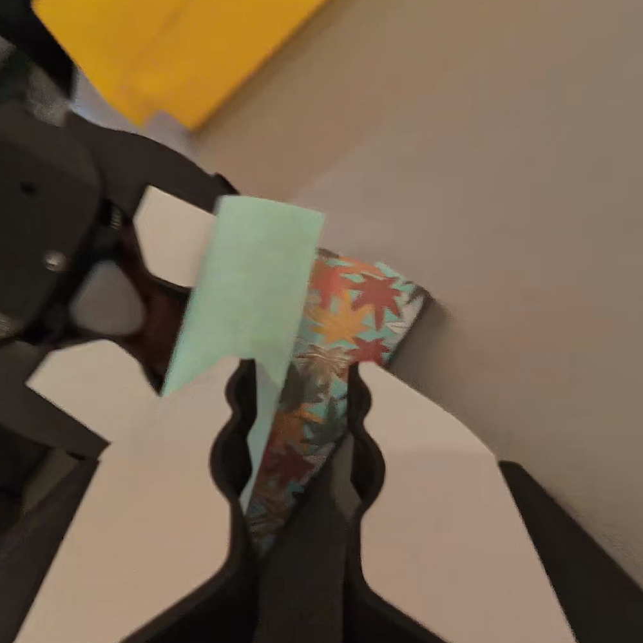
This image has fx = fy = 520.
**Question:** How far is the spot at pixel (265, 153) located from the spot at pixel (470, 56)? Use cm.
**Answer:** Somewhere around 11.2cm.

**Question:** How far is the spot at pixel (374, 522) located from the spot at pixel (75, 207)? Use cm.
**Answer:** Somewhere around 13.7cm.

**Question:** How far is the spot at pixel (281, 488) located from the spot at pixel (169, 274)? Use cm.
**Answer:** Somewhere around 7.8cm.

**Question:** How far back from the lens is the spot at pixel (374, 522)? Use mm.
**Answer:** Roughly 76mm.

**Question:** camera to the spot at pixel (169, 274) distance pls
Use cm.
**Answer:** I'd say 16.8cm.

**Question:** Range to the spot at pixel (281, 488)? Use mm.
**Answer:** Roughly 164mm.

